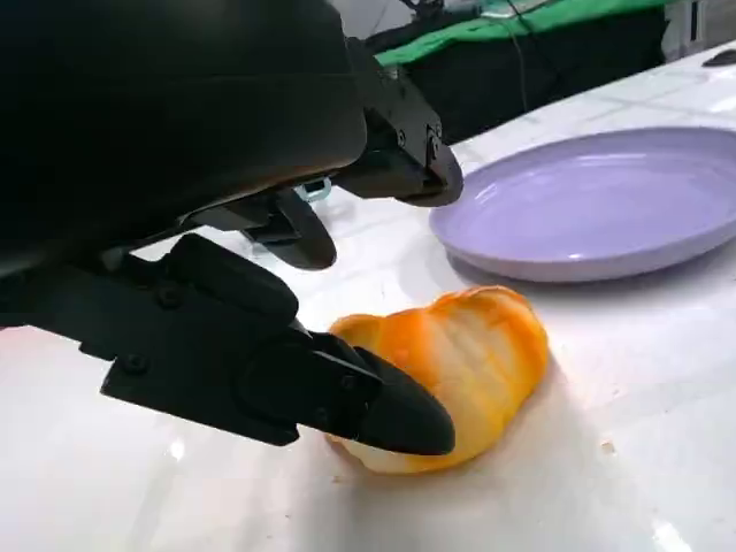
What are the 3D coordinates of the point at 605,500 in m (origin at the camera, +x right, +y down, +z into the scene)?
(0.074, 0.072, 0.144)

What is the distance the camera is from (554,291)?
250 mm

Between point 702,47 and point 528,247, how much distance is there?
0.874 m

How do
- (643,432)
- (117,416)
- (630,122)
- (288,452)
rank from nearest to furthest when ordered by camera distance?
1. (643,432)
2. (288,452)
3. (117,416)
4. (630,122)

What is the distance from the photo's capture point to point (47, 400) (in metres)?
0.318

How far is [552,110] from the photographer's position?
570mm

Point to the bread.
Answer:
(460,367)

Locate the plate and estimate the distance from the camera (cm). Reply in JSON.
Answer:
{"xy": [597, 207], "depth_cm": 30.5}

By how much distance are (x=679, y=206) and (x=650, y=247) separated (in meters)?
0.098

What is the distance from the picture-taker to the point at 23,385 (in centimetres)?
35.0

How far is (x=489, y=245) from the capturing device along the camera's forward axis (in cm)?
29.9

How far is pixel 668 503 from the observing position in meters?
0.138

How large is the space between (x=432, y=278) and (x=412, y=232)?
8.6 cm

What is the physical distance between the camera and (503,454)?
0.170 metres

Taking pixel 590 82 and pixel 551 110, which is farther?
pixel 590 82

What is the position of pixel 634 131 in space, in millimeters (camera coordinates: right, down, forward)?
(197, -111, 340)

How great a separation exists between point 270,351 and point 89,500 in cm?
19.2

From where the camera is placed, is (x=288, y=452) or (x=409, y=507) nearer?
(x=409, y=507)

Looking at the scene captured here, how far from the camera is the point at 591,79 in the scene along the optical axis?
865mm
